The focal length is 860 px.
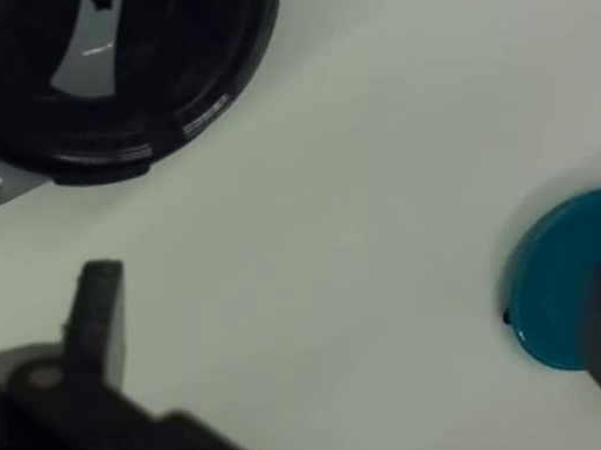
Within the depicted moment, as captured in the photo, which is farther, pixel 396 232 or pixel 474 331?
pixel 474 331

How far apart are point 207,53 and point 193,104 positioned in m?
0.017

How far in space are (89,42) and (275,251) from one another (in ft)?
0.592

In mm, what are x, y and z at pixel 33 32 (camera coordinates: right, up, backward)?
(-78, 56, -239)

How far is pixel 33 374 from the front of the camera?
0.112m

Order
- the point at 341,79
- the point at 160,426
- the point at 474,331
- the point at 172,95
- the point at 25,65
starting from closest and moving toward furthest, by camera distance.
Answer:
the point at 160,426
the point at 25,65
the point at 172,95
the point at 341,79
the point at 474,331

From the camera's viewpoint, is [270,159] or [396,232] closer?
[270,159]

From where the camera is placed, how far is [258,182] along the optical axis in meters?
0.387

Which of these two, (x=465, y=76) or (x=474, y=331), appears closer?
(x=465, y=76)

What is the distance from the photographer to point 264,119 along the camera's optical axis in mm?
378

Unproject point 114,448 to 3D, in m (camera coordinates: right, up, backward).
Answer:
(-0.020, -0.024, -0.093)

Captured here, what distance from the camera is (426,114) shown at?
0.401 metres

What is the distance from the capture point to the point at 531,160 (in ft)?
1.404

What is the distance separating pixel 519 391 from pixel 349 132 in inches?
7.14

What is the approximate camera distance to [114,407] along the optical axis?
0.351ft

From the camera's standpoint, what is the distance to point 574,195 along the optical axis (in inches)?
17.43

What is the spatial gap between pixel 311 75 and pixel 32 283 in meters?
0.154

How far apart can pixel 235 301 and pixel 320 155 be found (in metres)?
0.080

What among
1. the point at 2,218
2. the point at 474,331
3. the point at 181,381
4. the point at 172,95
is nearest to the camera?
the point at 172,95

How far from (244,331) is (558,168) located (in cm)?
17.1

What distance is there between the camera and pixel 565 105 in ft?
1.387

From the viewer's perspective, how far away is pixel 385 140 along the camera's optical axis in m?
0.399

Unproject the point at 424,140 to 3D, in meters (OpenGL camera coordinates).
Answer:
(0.056, 0.040, -0.405)
